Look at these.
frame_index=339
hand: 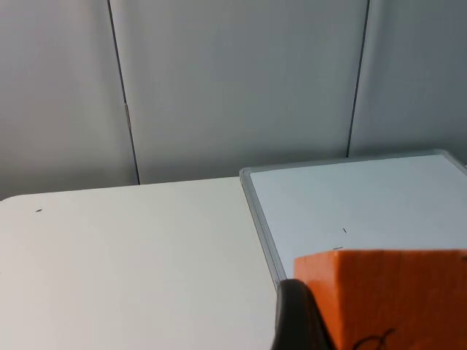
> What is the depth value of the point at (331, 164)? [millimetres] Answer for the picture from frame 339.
Relative to the camera, the point at (331, 164) sits at a depth of 827 mm.
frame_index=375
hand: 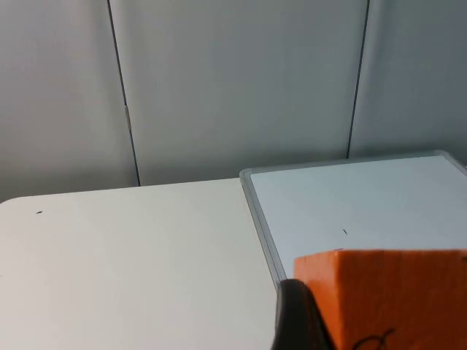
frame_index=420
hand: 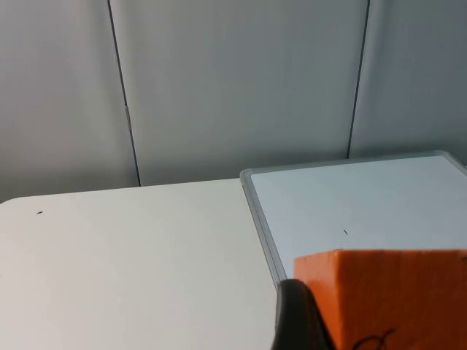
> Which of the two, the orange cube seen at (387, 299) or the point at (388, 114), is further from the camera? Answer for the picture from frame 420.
From the camera's viewpoint, the farther of the orange cube seen at (387, 299) and the point at (388, 114) is the point at (388, 114).
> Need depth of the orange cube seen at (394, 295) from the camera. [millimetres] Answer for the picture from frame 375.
Looking through the camera, the orange cube seen at (394, 295) is about 99 mm away.
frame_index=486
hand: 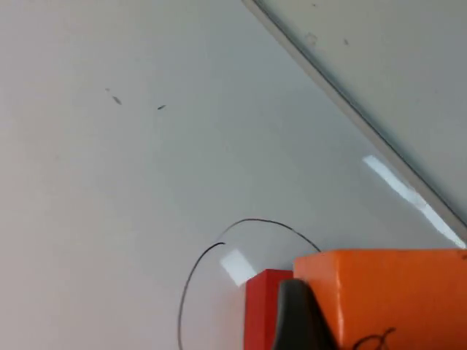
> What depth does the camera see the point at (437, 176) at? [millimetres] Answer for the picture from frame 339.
The camera sees the point at (437, 176) at a depth of 782 mm.
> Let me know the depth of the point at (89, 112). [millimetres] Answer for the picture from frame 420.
Measured from the camera, the point at (89, 112) is 774 mm away.
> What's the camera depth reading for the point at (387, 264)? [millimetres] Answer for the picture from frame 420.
The point at (387, 264) has a depth from the camera of 100 mm.
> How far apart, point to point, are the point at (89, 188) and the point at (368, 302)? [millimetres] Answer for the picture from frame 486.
The point at (368, 302) lies at a distance from the point at (89, 188) of about 276 mm.
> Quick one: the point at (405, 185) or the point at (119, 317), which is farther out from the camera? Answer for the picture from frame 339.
Of the point at (119, 317) and the point at (405, 185), the one farther from the camera is the point at (405, 185).
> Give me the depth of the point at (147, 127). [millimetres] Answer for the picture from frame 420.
Looking through the camera, the point at (147, 127) is about 804 mm away.
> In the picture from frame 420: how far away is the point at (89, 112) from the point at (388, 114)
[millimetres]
The distance separating the point at (388, 114) and the point at (89, 112) is roughly 533 mm.
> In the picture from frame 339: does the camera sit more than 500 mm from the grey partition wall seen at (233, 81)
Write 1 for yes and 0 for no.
1
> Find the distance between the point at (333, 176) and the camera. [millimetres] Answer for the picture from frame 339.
The point at (333, 176) has a depth from the camera of 791 mm.
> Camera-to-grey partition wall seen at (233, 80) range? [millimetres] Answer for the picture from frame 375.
Relative to the camera, the grey partition wall seen at (233, 80) sits at a depth of 766 mm.
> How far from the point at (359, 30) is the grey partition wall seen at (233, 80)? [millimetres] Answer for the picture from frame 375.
The distance of the grey partition wall seen at (233, 80) from the point at (359, 30) is about 221 mm.
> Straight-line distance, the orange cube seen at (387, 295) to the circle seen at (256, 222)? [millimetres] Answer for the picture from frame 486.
The estimated distance from the circle seen at (256, 222) to the orange cube seen at (387, 295) is 254 mm.
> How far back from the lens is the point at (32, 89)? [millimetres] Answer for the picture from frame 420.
The estimated depth of the point at (32, 89) from the camera is 741 mm.
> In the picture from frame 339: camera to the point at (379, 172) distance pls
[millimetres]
The camera sees the point at (379, 172) at a depth of 796 mm.
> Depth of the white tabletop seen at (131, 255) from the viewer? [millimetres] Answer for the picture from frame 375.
From the look of it, the white tabletop seen at (131, 255) is 644 mm from the camera.
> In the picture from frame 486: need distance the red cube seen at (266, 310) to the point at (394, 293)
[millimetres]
Between the red cube seen at (266, 310) and the point at (394, 293), the distance is 172 mm.
